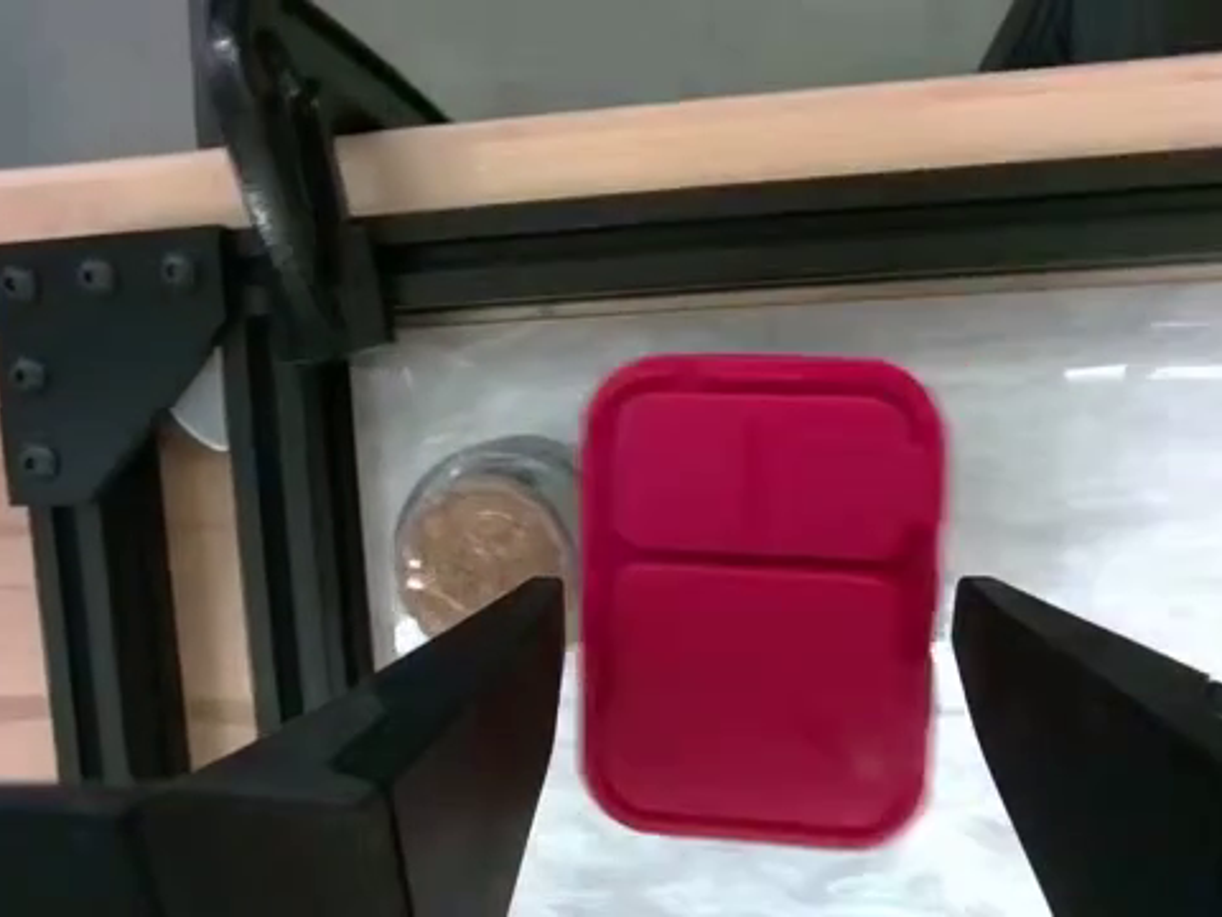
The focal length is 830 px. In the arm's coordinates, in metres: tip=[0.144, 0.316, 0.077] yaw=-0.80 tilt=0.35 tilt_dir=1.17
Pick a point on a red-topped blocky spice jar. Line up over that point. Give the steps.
Red-topped blocky spice jar: at (762, 599)
Going straight down, the gripper lands at: (762, 610)
Offset right in the picture ≈ 0.000 m
Offset up in the picture ≈ 0.003 m
Picture right, in the arm's axes = (cos(yaw), sin(yaw)) = (cos(-0.80), sin(-0.80)) = (0.697, -0.717)
Picture up, in the arm's axes = (-sin(yaw), cos(yaw)) = (0.717, 0.697)
Move = offset right × picture right + offset up × picture up = 0.000 × (0.697, -0.717) + 0.003 × (0.717, 0.697) = (0.002, 0.002) m
New position = tip + move = (0.144, 0.316) + (0.002, 0.002) = (0.146, 0.318) m
Distance to move = √(0.002² + 0.002²) = 0.003 m
Already lined up (within 0.02 m)? 0.003 < 0.02, so yes
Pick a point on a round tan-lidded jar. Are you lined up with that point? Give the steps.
Round tan-lidded jar: at (484, 533)
Going straight down, the gripper lands at: (762, 610)
Offset right in the picture ≈ -0.047 m
Offset up in the picture ≈ 0.007 m
Picture right, in the arm's axes = (cos(yaw), sin(yaw)) = (cos(-0.80), sin(-0.80)) = (0.697, -0.717)
Picture up, in the arm's axes = (-sin(yaw), cos(yaw)) = (0.717, 0.697)
Move = offset right × picture right + offset up × picture up = -0.047 × (0.697, -0.717) + 0.007 × (0.717, 0.697) = (-0.028, 0.039) m
New position = tip + move = (0.144, 0.316) + (-0.028, 0.039) = (0.116, 0.355) m
Distance to move = √((-0.028)² + 0.039²) = 0.048 m
Lined up (within 0.02 m)? 0.048 ≥ 0.02, so no
